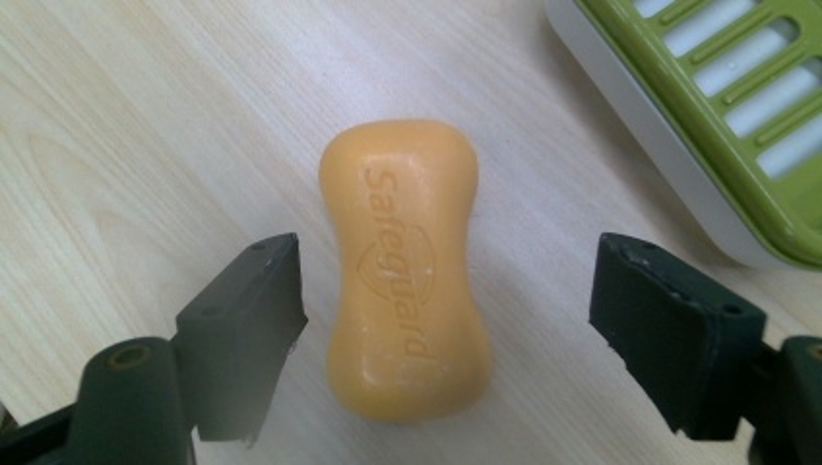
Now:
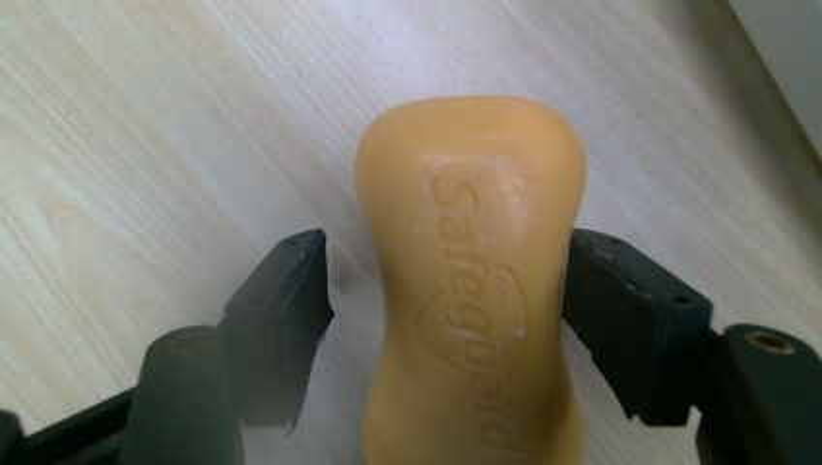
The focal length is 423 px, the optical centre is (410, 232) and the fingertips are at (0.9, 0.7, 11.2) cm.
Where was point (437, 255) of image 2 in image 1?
[370, 220]
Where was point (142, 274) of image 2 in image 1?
[164, 262]
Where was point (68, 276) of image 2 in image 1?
[110, 266]
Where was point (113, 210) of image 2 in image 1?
[146, 216]
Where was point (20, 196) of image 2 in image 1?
[78, 208]
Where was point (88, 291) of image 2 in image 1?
[123, 277]
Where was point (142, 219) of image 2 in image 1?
[167, 223]
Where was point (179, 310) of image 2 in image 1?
[191, 289]
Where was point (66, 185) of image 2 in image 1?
[113, 198]
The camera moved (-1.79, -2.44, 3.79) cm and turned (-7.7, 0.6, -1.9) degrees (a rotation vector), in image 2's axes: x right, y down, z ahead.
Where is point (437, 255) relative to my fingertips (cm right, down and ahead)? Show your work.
In image 1: (370, 220)
Lens distortion: small
Without the rotation = (370, 220) rotated by (7.7, -0.6, 1.9) degrees = (366, 161)
Parallax in y = 161 - 255 = -94 px
Pixels from centre = 161 - 232 = -71 px
Depth = (focal length * move down - pixels from centre * move ahead) / parallax = (423 * (-2.44) - (-71) * 3.79) / (-94) = (-1032.12 - (-269.09)) / (-94) = -763.03 / (-94) = 8.1 cm
Right of the camera = (x - centre x) * depth / focal length = (437 - 410) * 8.1 / 423 = 0.5 cm
Down from the camera = (y - centre y) * depth / focal length = (255 - 232) * 8.1 / 423 = 0.4 cm
Offset = (right, down, depth) - fingertips = (0.5, 0.4, 8.1) - (0.9, 0.7, 11.2) = (-0.4, -0.3, -3.1) cm
Would closing now pinch that exact spot? maybe
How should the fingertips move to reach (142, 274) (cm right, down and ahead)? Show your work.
In image 1: (164, 262)
Lens distortion: small
Without the rotation = (164, 262) rotated by (7.7, -0.6, 1.9) degrees = (158, 197)
Parallax in y = 197 - 274 = -77 px
Pixels from centre = 197 - 232 = -35 px
Depth = (focal length * move down - pixels from centre * move ahead) / parallax = (423 * (-2.44) - (-35) * 3.79) / (-77) = (-1032.12 - (-132.65)) / (-77) = -899.47 / (-77) = 11.7 cm
Right of the camera = (x - centre x) * depth / focal length = (142 - 410) * 11.7 / 423 = -7.4 cm
Down from the camera = (y - centre y) * depth / focal length = (274 - 232) * 11.7 / 423 = 1.2 cm
Offset = (right, down, depth) - fingertips = (-7.4, 1.2, 11.7) - (0.9, 0.7, 11.2) = (-8.3, 0.5, 0.5) cm
Would closing now pinch that exact spot? no
